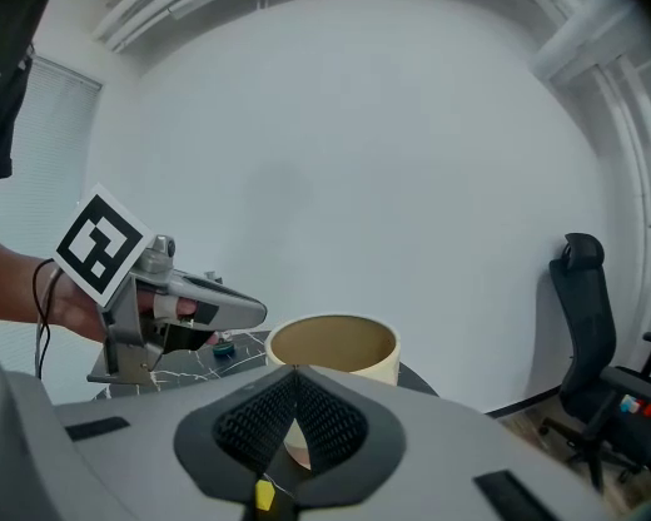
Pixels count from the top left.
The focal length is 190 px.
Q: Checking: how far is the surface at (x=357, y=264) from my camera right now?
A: 724 millimeters.
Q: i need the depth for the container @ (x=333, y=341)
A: 323 millimeters.
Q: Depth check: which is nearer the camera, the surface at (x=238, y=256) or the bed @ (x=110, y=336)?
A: This image doesn't seem to have a bed in it.
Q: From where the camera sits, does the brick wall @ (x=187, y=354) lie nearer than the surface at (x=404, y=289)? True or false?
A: I can't tell, because I don't see any brick wall.
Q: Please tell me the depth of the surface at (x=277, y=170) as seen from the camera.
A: 723 millimeters.
